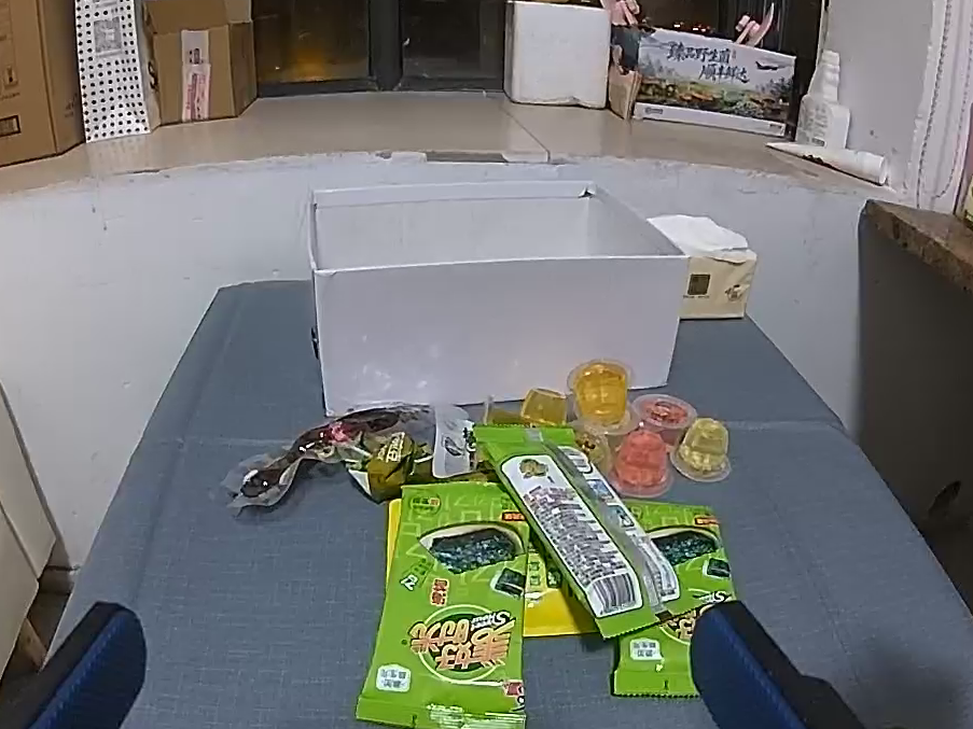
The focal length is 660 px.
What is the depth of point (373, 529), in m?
0.406
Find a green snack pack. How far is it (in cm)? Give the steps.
Location: (444, 663)
Endpoints: (385, 603), (523, 610)
Size in pixels = √((523 − 385)² + (610 − 603)²) = 138 px
Real size ≈ 6.9 cm
Distance from the camera = focal length × real size / size in pixels = 660 × 6.9 / 138 = 33.0 cm
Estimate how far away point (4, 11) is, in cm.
67.4
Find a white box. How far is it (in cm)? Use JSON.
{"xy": [449, 294], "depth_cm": 45.7}
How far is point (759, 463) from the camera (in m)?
0.456
